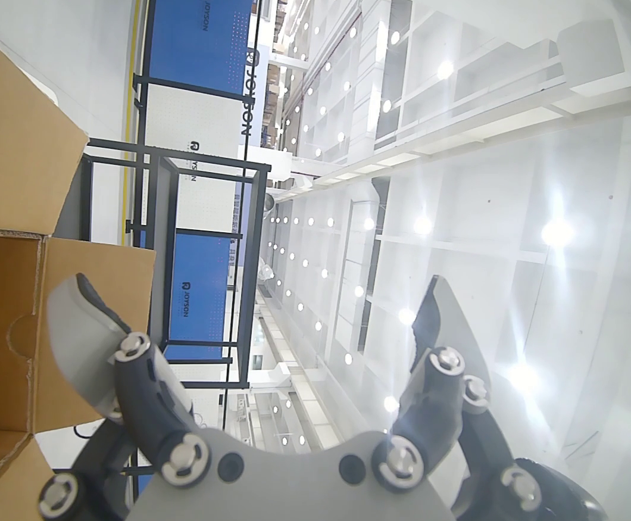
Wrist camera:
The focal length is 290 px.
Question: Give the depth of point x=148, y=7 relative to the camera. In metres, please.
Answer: roughly 2.405 metres

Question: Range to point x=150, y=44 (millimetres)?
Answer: roughly 2482 millimetres

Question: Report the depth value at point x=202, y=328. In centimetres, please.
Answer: roughly 310.2 centimetres

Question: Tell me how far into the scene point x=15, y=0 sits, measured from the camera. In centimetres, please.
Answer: roughly 95.4 centimetres

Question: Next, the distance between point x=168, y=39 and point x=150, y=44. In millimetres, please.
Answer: roughly 168 millimetres

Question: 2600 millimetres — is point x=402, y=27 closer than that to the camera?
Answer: no

